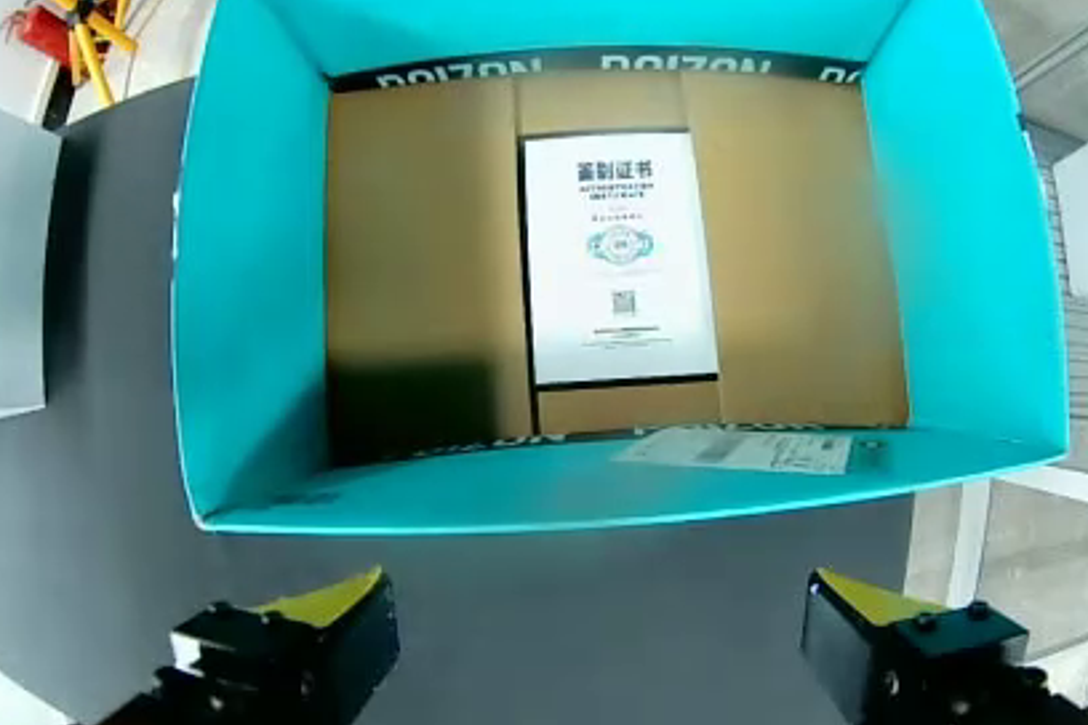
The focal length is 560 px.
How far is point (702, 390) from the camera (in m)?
0.344
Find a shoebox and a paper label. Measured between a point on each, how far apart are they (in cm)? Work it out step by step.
Shoebox: pixel (657, 230), depth: about 34.3 cm
Paper label: pixel (620, 291), depth: about 34.3 cm
Offset in the image plane: about 4.6 cm
Depth offset = 34.3 - 34.3 = 0.0 cm
Distance = sqrt(offset in the image plane^2 + depth offset^2) = sqrt(4.6^2 + 0.0^2) = 4.6 cm
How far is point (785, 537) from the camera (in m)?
0.351
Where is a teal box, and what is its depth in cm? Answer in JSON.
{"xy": [318, 25], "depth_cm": 25.4}
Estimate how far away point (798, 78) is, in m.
0.337
